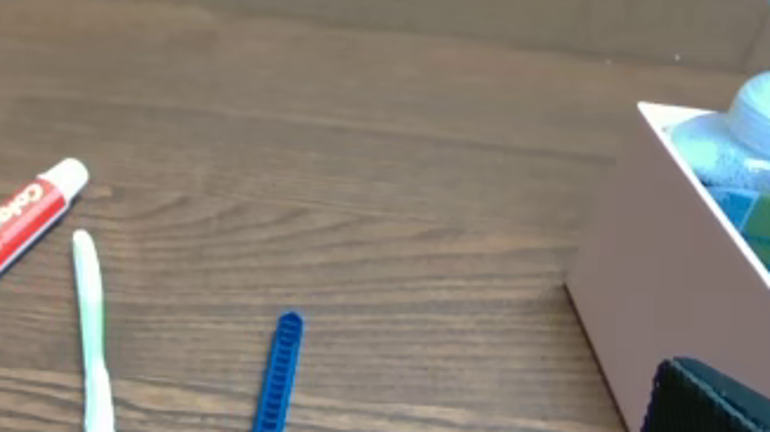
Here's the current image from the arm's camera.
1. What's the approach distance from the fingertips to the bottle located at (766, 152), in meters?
Close to 0.180 m.
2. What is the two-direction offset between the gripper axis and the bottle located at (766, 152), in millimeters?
It's 183 mm right and 66 mm down in the gripper's frame.
